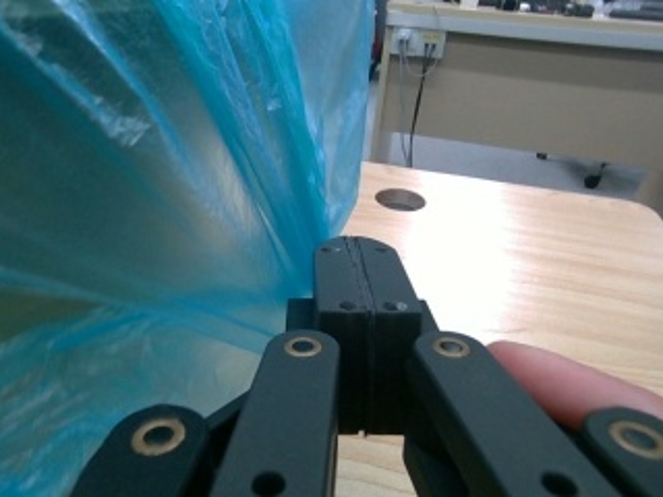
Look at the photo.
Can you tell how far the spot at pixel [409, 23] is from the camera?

Approx. 1.44m.

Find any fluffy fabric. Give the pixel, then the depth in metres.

Can't see any fluffy fabric.

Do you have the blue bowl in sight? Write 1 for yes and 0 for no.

0

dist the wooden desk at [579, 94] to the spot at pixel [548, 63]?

Approx. 0.14m.

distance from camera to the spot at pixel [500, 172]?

Approx. 2.26m.

